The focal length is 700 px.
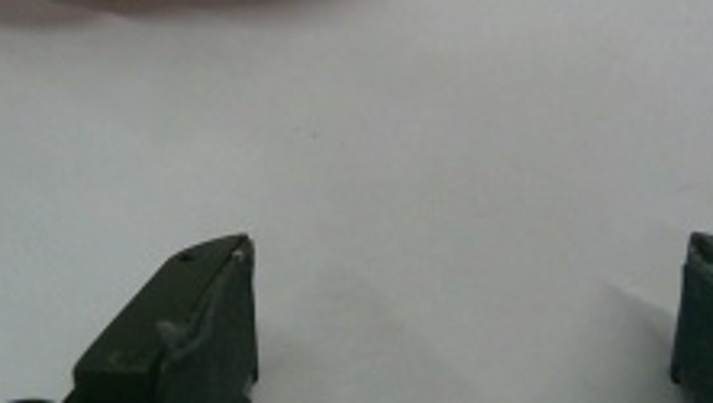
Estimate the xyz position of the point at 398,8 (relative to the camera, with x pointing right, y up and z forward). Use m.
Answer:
(0.010, 0.044, 0.162)

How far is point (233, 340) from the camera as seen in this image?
0.285 feet

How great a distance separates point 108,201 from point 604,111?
10.0cm

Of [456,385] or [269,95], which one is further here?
[269,95]

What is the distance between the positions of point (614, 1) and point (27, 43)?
5.19 inches

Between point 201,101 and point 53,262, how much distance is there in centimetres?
4.4

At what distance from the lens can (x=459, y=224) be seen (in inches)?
5.15

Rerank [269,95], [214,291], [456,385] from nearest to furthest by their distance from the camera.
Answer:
1. [214,291]
2. [456,385]
3. [269,95]

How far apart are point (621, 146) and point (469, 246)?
0.126 ft

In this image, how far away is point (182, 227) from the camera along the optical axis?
132 millimetres

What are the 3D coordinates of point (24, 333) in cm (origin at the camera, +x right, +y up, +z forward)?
(-5.7, -2.3, 12.3)

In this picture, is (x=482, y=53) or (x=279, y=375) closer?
(x=279, y=375)

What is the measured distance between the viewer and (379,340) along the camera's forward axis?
0.120 meters

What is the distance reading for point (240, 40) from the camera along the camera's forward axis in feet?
0.523

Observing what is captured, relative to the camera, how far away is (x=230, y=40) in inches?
6.28

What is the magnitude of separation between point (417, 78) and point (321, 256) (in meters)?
0.046

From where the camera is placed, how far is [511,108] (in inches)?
5.68

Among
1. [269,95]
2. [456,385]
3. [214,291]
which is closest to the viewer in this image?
[214,291]

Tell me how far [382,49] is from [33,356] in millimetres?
91

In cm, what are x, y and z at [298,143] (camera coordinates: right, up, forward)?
(-1.1, 1.1, 14.3)

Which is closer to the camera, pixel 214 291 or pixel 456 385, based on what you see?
pixel 214 291

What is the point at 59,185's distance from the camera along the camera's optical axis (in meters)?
0.142

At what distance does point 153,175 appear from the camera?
0.463 feet
